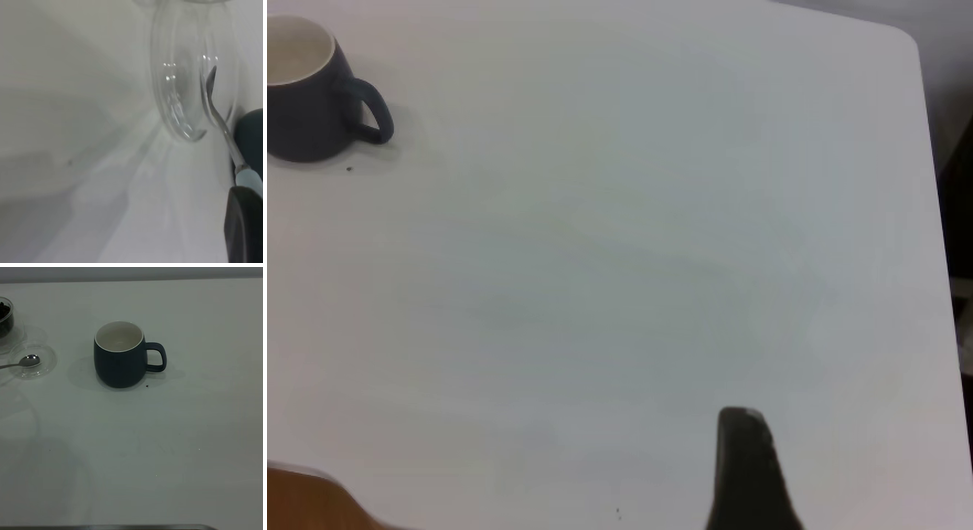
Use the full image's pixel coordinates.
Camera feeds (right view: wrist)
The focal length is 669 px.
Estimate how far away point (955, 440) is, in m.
0.501
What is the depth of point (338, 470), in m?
0.446
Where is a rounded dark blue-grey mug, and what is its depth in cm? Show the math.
Location: (310, 95)
Opposite edges: (330, 33), (330, 157)
Span in the image = 157 − 33 = 124 px
Real span ≈ 9.9 cm
Depth = focal length × real span ÷ span in the image = 669 × 9.9 ÷ 124 = 53.4 cm
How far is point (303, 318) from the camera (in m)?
0.497
